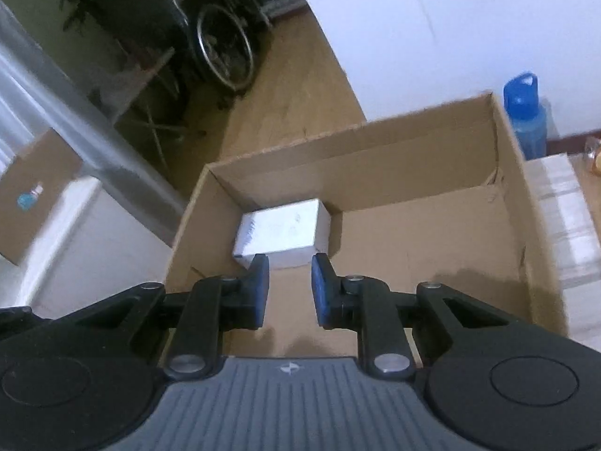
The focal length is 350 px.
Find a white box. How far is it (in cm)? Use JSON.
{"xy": [293, 232], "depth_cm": 34.6}
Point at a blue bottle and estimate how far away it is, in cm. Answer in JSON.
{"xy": [523, 107], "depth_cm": 53.2}
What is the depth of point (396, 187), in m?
0.32
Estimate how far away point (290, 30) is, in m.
1.97
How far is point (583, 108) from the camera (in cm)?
58.0
